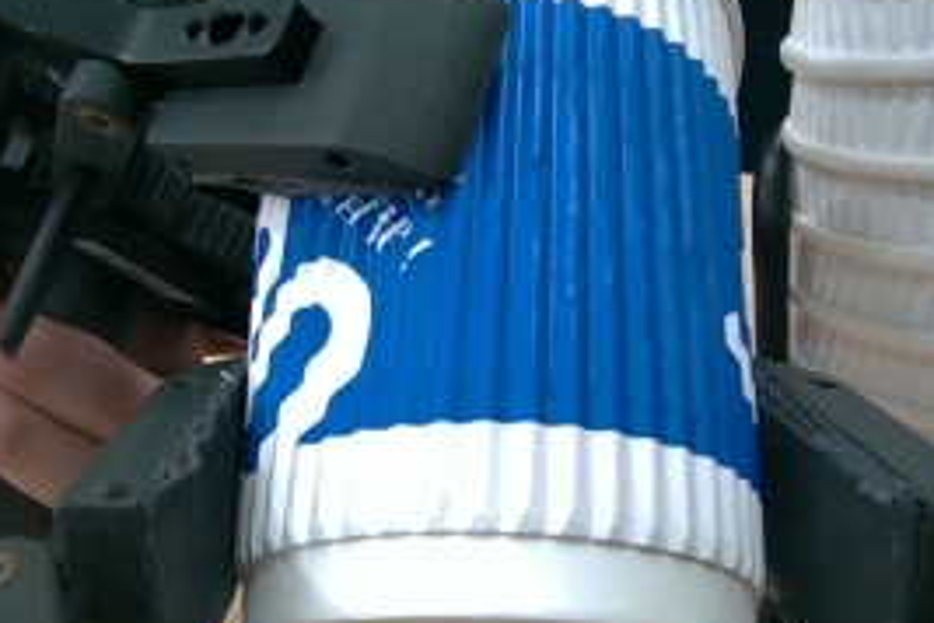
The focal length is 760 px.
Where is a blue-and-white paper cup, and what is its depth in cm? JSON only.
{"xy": [498, 512], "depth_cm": 6.3}
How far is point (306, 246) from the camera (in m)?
0.08
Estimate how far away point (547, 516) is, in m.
0.06
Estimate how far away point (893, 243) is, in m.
0.12
